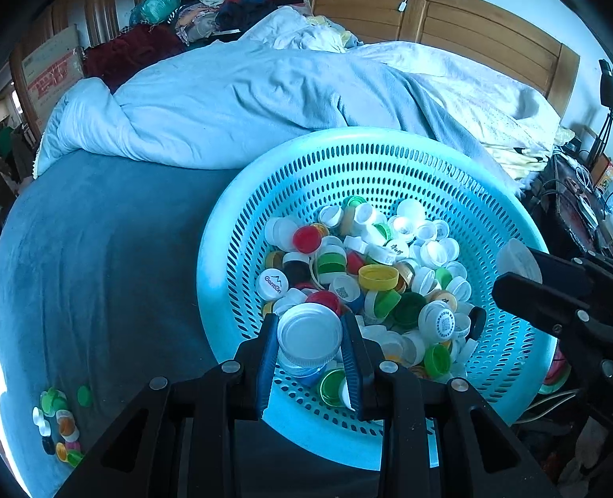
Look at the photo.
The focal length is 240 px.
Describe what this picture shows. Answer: A black gripper holds a white cap above a blue basket of assorted bottle caps on a bed, with bedding and a wooden headboard behind and a few more caps lying at the lower left.
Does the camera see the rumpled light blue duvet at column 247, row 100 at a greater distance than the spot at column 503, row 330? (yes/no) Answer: yes
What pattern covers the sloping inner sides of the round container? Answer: Rows of small elongated slots
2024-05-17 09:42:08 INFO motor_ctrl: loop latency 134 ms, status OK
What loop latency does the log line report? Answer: 134 ms
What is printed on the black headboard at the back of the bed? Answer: The headboard isn't black; it is brown wood, and no printing is visible on it.
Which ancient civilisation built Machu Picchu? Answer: The Inca
